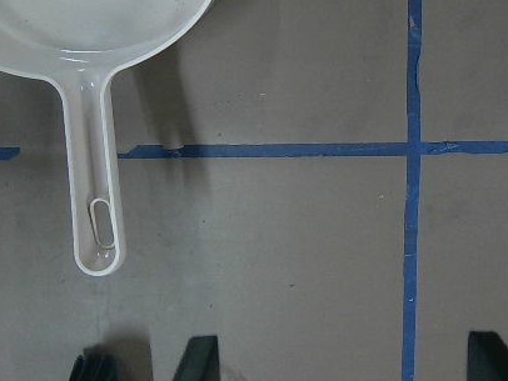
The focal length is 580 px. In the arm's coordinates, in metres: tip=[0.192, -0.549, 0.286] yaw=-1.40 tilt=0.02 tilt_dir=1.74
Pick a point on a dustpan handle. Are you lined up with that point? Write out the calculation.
Dustpan handle: pixel (96, 206)
Spot straight below the gripper: (323, 184)
Offset right in the picture ≈ -0.145 m
Offset up in the picture ≈ 0.003 m
Picture right, in the arm's axes = (cos(yaw), sin(yaw)) = (cos(-1.40), sin(-1.40)) = (0.170, -0.985)
Picture up, in the arm's axes = (-sin(yaw), cos(yaw)) = (0.985, 0.170)
Move = offset right · picture right + offset up · picture up = -0.145 · (0.170, -0.985) + 0.003 · (0.985, 0.170) = (-0.022, 0.143) m
Target = tip + move = (0.192, -0.549) + (-0.022, 0.143) = (0.170, -0.406) m
Length of the move = √((-0.022)² + 0.143²) = 0.145 m
Lined up (within 0.02 m)? 0.145 ≥ 0.02, so no
